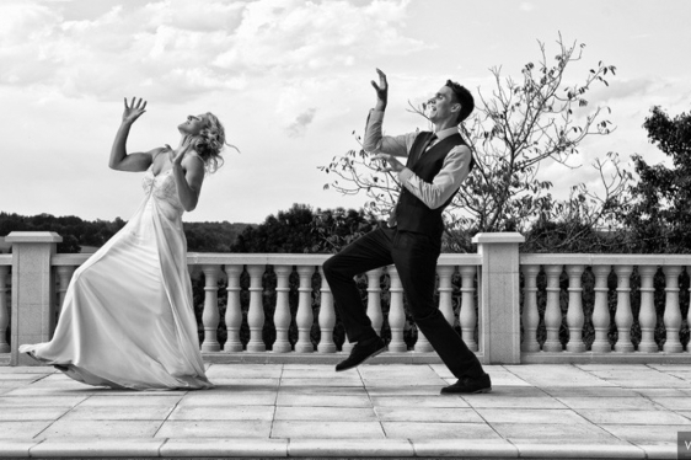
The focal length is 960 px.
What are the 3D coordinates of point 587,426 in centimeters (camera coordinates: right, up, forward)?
(132, -107, 527)

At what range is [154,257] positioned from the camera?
6584mm

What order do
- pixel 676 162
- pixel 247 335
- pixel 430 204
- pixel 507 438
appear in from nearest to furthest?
pixel 507 438 → pixel 430 204 → pixel 247 335 → pixel 676 162

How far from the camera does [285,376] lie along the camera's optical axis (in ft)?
24.3

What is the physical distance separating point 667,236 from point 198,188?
1148cm

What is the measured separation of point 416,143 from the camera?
6.29 metres

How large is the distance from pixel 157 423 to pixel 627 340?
16.1 feet

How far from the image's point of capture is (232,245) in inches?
962

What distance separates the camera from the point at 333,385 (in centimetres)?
687

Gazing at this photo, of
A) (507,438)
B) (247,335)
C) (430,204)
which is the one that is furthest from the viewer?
(247,335)

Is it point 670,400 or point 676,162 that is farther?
point 676,162

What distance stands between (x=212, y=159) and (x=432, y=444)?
9.43ft

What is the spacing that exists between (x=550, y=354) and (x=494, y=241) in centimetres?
113

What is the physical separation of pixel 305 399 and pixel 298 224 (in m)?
16.6

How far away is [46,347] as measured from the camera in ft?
20.8

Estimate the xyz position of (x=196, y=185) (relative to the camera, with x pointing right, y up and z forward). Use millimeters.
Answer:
(-1012, 304, 6488)

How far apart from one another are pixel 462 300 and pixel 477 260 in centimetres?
38

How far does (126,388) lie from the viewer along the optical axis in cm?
650

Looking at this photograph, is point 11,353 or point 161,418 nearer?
point 161,418

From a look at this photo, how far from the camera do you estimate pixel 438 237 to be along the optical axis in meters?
6.20

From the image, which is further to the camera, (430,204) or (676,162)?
(676,162)

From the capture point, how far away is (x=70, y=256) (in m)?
8.35

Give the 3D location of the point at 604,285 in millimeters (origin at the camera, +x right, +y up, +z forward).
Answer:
(2296, -496, 8542)
